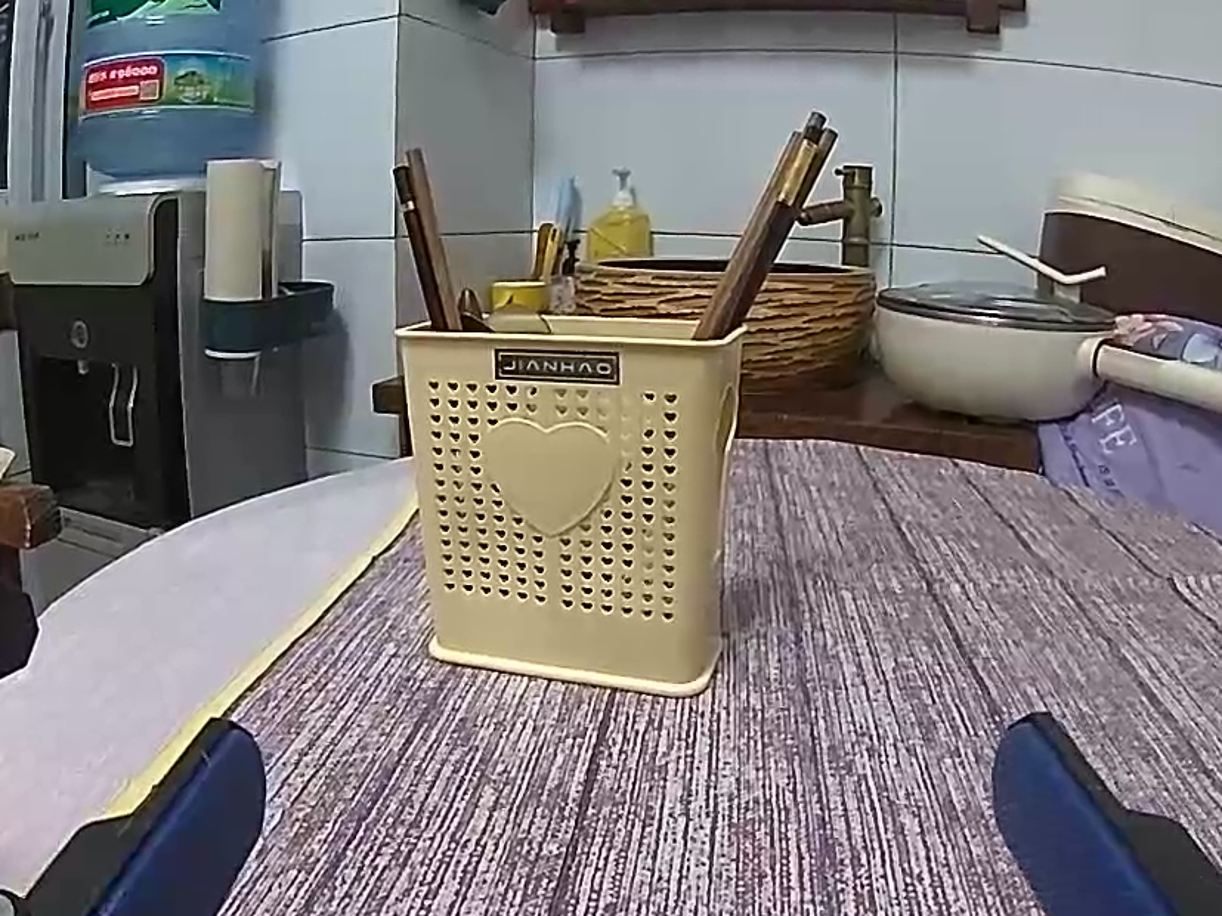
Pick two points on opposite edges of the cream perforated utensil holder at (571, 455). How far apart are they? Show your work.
True size ≈ 13.4 cm
Opposite edges: (418, 489), (722, 510)
Size in the image = √((722 − 418)² + (510 − 489)²) = 305 px
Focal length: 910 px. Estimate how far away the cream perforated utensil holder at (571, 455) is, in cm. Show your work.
Distance from the camera = focal length × true size ÷ size in the image = 910 × 13.4 ÷ 305 = 40.0 cm
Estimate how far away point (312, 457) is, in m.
1.267
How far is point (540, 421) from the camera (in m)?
0.371
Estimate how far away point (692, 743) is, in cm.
35.0
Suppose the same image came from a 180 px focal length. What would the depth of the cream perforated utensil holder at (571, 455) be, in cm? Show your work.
Distance from the camera = focal length × true size ÷ size in the image = 180 × 13.4 ÷ 305 = 7.9 cm
